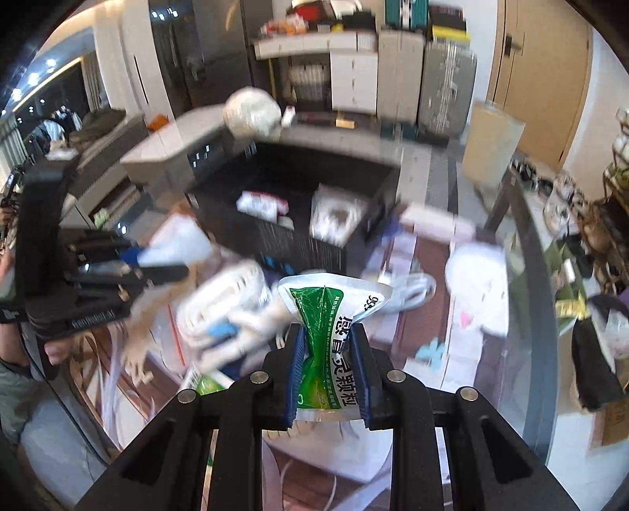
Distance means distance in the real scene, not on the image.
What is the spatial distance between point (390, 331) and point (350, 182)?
6.18 inches

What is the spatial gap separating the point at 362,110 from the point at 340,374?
6.110 feet

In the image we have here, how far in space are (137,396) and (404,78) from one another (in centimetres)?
183.8

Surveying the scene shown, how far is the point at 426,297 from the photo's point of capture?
0.661 feet

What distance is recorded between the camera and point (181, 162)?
0.428 meters

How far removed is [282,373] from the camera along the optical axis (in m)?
0.079

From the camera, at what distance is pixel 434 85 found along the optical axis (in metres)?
1.078

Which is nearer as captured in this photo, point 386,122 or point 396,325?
point 396,325

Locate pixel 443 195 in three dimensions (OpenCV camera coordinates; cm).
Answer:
(54.3, -35.6, 98.5)

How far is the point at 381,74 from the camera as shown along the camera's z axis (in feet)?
3.880

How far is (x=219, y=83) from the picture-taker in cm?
152.0

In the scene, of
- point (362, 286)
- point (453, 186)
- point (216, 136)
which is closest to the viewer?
point (362, 286)

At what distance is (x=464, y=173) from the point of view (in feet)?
1.037

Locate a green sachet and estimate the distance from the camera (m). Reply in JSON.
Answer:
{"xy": [328, 315], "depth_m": 0.116}

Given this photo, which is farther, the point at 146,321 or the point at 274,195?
the point at 274,195

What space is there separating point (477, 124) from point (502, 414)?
349 millimetres

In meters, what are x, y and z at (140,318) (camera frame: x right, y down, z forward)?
(-0.199, 0.050, 0.198)

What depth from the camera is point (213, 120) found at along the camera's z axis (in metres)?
0.846
